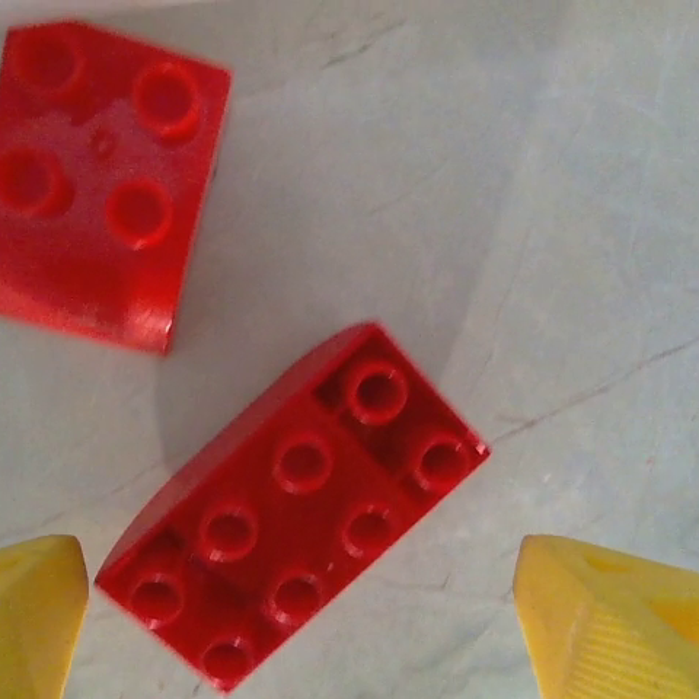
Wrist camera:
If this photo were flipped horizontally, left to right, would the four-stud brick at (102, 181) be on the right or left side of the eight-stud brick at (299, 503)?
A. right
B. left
A.

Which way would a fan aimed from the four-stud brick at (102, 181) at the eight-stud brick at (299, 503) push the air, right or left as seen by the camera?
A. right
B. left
A.

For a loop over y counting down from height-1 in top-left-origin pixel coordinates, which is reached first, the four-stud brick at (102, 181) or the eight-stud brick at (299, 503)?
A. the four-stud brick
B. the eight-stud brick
B.

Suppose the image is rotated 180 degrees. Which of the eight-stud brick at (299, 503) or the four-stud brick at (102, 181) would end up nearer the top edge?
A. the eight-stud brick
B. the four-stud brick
A.

